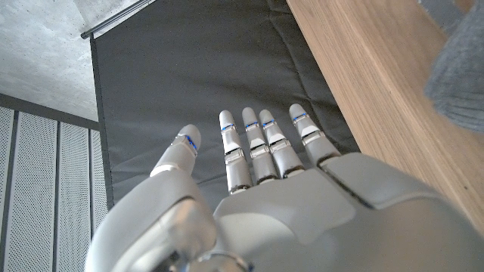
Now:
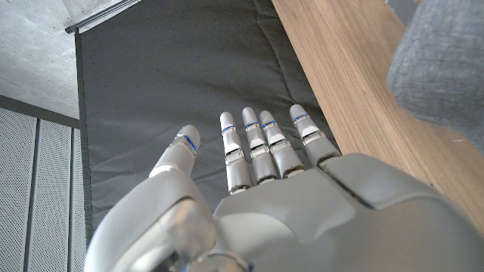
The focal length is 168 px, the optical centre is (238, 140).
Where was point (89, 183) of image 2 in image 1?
[110, 183]
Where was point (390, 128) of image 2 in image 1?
[418, 129]
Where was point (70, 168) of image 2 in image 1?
[89, 168]
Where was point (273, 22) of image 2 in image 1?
[286, 18]
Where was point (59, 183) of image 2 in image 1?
[80, 182]
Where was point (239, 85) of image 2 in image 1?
[253, 85]
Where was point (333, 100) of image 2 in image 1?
[353, 98]
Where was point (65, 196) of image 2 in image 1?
[87, 195]
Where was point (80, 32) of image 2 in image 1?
[95, 36]
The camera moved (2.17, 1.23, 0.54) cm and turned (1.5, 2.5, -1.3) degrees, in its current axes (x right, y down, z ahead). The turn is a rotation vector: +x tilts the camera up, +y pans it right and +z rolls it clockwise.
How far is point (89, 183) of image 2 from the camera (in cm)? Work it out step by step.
Same point in image 1: (110, 183)
Lens distortion: small
With the camera's turn undone = (110, 183) rotated by (-1.5, -2.5, 1.3) degrees = (96, 186)
Parallax in x = 96 - 89 = 7 px, too small to triangulate
Depth by eye ~ 60.3 cm
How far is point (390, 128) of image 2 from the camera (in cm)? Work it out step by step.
Same point in image 1: (418, 129)
Lens distortion: small
With the camera's turn undone = (418, 129) rotated by (-1.5, -2.5, 1.3) degrees = (403, 138)
Parallax in x = 403 - 390 = 13 px
Pixels from centre = 403 - 238 = 165 px
Depth = (focal length * move right - pixels from centre * move ahead) / parallax = (168 * 2.17 - 165 * 0.54) / 13 = (364.56 - 89.1) / 13 = 275.46 / 13 = 21.2 cm
